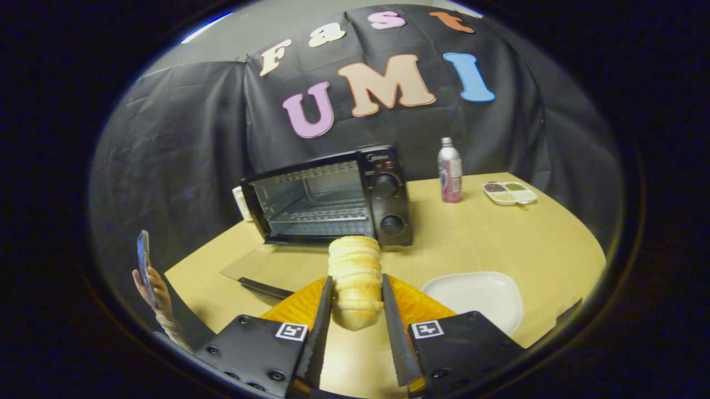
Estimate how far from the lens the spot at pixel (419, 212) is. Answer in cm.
44.2

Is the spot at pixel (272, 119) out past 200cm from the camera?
No

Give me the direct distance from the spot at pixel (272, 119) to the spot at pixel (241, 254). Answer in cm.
83.6

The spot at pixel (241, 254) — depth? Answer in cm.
41.5

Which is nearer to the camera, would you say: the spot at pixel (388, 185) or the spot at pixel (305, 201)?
spot at pixel (388, 185)

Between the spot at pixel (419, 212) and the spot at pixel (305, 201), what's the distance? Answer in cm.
33.6

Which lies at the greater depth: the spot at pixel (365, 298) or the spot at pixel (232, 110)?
spot at pixel (232, 110)

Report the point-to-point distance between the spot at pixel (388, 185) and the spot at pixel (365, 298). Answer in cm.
19.3

